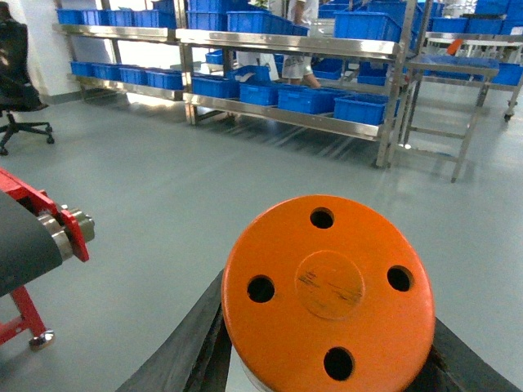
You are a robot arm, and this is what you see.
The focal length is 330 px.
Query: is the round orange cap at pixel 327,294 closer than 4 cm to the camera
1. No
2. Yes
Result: 1
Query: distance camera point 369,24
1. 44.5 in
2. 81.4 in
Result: 2
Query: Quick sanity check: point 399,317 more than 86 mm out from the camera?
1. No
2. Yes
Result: 1
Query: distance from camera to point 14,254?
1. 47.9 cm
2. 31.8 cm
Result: 1
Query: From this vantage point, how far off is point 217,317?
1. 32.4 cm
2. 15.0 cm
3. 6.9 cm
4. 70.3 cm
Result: 3
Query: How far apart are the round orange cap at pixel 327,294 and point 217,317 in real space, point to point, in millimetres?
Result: 23 mm
